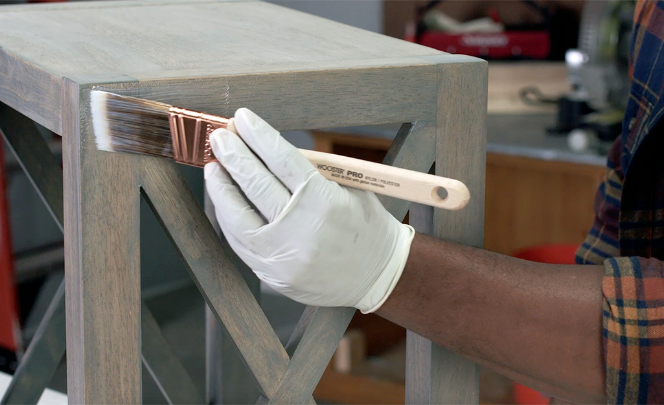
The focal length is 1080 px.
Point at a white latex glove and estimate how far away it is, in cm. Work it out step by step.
Pixel: (302, 221)
Opposite edges: (211, 144), (389, 293)
Size in pixels = sqrt((389 - 211)^2 + (293 - 144)^2) = 232 px
Actual size ≈ 18.1 cm
Distance from the camera = focal length * actual size / size in pixels = 1080 * 18.1 / 232 = 84.3 cm
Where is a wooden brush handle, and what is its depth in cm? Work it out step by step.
Pixel: (388, 180)
Opposite edges: (227, 126), (468, 199)
Size in pixels = sqrt((468 - 227)^2 + (199 - 126)^2) = 252 px
Actual size ≈ 19.3 cm
Distance from the camera = focal length * actual size / size in pixels = 1080 * 19.3 / 252 = 82.7 cm
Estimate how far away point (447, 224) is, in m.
0.96
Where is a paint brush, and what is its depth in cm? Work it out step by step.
Pixel: (196, 148)
Opposite edges: (93, 113), (468, 198)
Size in pixels = sqrt((468 - 93)^2 + (198 - 113)^2) = 385 px
Actual size ≈ 29.2 cm
Distance from the camera = focal length * actual size / size in pixels = 1080 * 29.2 / 385 = 81.9 cm
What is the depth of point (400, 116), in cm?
90.6
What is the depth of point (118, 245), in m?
0.82
